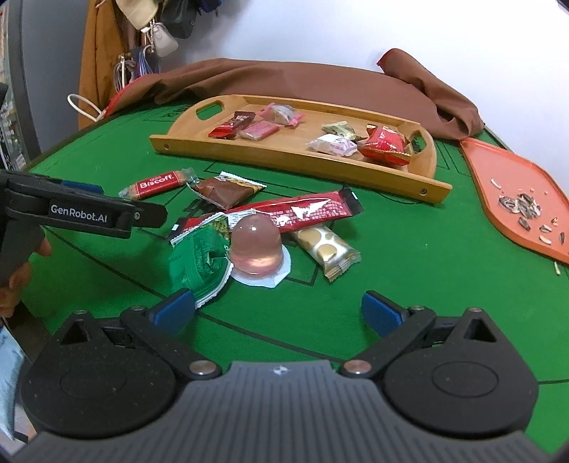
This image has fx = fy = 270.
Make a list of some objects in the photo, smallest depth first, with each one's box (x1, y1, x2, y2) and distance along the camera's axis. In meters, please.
- green candy wrapper: [169, 217, 233, 308], 0.157 m
- beige candy wrapper: [293, 225, 361, 282], 0.180 m
- long red snack wrapper: [169, 187, 363, 242], 0.200 m
- brown candy wrapper: [189, 172, 266, 210], 0.232 m
- long red snack wrapper: [118, 168, 199, 200], 0.262 m
- wooden tray: [150, 95, 452, 203], 0.277 m
- shiny red snack packet: [358, 125, 412, 166], 0.282 m
- white candy wrapper: [305, 134, 358, 157], 0.297 m
- shiny red snack packet: [208, 111, 256, 139], 0.338 m
- pink candy wrapper: [238, 120, 281, 141], 0.351 m
- pink candy wrapper: [256, 103, 304, 128], 0.378 m
- brown cloth: [107, 49, 484, 140], 0.507 m
- brown cloth: [78, 0, 126, 129], 0.673 m

